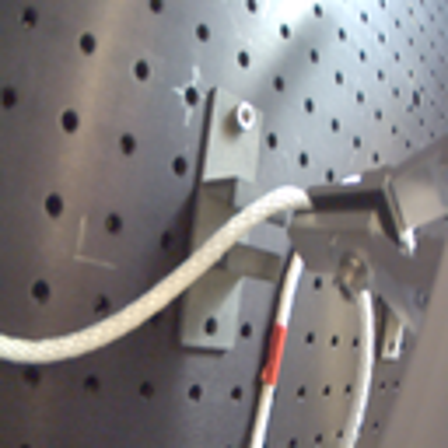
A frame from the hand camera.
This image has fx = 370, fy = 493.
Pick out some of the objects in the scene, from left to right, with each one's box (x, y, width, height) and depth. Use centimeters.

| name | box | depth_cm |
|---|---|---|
| gray metal bracket | [182, 88, 98, 262] | 16.6 |
| gray metal bracket | [378, 308, 24, 52] | 26.0 |

